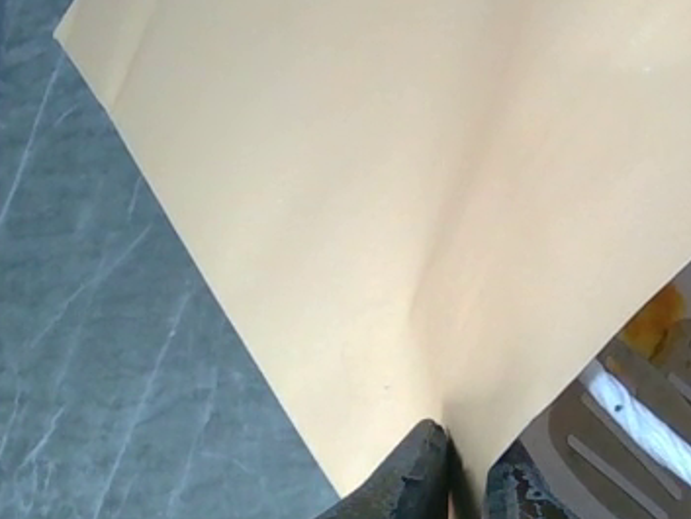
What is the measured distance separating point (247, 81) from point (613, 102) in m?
0.101

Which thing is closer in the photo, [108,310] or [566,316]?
[566,316]

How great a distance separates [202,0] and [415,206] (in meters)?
0.097

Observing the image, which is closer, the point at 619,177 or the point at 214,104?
the point at 619,177

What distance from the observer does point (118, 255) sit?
17.35 inches

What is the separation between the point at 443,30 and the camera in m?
0.163

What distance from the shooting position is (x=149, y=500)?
415 millimetres

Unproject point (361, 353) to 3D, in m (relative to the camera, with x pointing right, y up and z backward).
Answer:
(0.004, -0.018, -0.164)

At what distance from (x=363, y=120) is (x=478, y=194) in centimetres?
3.9

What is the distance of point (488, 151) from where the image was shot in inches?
5.77

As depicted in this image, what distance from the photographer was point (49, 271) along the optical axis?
461mm

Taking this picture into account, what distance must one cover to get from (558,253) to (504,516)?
48mm

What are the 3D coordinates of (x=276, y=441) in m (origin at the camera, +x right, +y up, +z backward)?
(-0.029, -0.082, -0.384)

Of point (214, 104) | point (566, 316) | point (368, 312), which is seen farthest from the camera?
point (214, 104)

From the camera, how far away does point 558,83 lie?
0.445ft

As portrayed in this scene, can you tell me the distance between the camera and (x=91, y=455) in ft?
1.428

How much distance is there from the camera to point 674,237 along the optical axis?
11.5 centimetres

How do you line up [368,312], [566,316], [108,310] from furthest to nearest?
[108,310]
[368,312]
[566,316]

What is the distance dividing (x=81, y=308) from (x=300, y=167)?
0.292m

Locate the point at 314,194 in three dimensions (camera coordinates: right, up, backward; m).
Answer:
(-0.006, 0.013, -0.182)

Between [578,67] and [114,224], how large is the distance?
344 millimetres

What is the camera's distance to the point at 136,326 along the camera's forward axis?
1.413 ft
